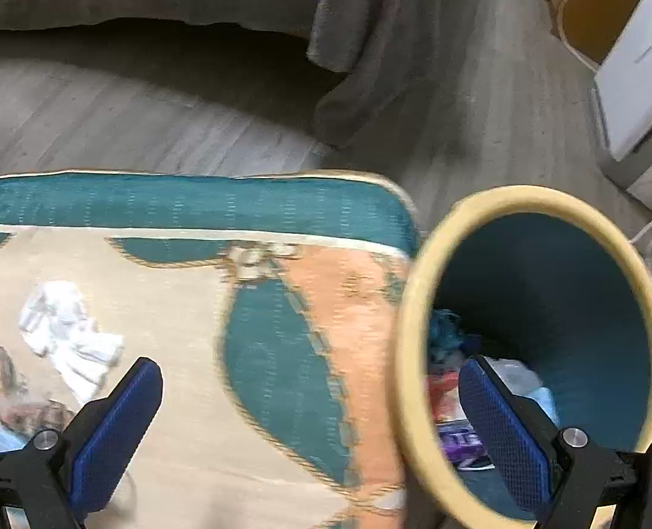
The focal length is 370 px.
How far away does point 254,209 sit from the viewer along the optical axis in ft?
0.791

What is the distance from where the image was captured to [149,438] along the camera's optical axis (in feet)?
0.621

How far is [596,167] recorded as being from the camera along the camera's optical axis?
0.655 m

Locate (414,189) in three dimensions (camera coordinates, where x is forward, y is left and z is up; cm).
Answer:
(56.5, -14.1, 11.8)

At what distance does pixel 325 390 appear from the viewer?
20.5 centimetres

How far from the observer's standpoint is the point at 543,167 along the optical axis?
0.626 metres

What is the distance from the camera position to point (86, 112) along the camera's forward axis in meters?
0.578

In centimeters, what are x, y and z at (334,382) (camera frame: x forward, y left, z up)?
(20.7, -0.5, -6.9)

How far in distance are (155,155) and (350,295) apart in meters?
0.478

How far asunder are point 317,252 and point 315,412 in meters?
0.100

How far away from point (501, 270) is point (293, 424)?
22.9cm

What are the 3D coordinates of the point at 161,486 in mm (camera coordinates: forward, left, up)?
(177, 97, -134)

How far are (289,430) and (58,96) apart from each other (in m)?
0.837

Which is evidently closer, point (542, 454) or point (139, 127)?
point (542, 454)

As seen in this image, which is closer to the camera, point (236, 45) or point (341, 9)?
point (341, 9)

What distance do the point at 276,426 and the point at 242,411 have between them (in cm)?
2.2

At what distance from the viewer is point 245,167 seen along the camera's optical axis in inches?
21.72

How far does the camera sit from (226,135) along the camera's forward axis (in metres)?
0.574

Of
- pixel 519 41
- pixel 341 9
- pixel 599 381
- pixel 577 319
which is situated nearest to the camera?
pixel 599 381

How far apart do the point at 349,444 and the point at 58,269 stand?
234 mm

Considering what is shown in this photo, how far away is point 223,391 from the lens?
203 millimetres

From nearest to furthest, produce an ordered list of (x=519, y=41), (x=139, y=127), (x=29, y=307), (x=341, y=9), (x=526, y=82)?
(x=29, y=307) → (x=341, y=9) → (x=139, y=127) → (x=526, y=82) → (x=519, y=41)

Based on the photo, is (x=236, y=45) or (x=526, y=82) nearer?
(x=236, y=45)
